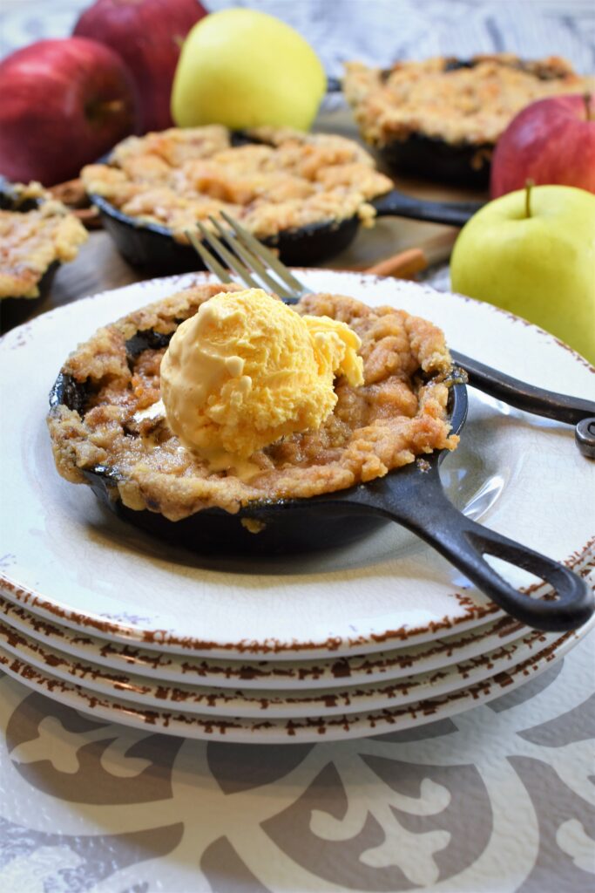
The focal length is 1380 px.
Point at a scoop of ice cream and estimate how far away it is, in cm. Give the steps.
Position in the image: (252, 374)
Edges: (164, 405), (357, 337)
Size in pixels = sqrt((357 - 164)^2 + (405 - 337)^2) = 205 px
Real size: about 6.3 cm
Depth = focal length * real size / size in pixels = 1380 * 6.3 / 205 = 42.4 cm
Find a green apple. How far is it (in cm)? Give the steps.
Position in the image: (246, 73)
Edges: (177, 70), (325, 77)
Size in pixels = sqrt((325 - 177)^2 + (77 - 70)^2) = 148 px
Real size: about 7.5 cm
Depth = focal length * real size / size in pixels = 1380 * 7.5 / 148 = 69.9 cm
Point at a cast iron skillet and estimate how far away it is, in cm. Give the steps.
Position in the image: (287, 242)
Edges: (116, 242), (477, 210)
Size in pixels = sqrt((477 - 116)^2 + (242 - 210)^2) = 362 px
Real size: about 15.9 cm
Depth = focal length * real size / size in pixels = 1380 * 15.9 / 362 = 60.6 cm
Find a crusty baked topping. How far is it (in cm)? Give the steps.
Position in the image: (284, 463)
Edges: (51, 432), (444, 396)
Size in pixels = sqrt((444 - 51)^2 + (432 - 396)^2) = 395 px
Real size: about 12.4 cm
Depth = focal length * real size / size in pixels = 1380 * 12.4 / 395 = 43.3 cm
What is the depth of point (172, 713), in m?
0.391
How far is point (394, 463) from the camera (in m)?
0.409
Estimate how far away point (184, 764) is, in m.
0.403
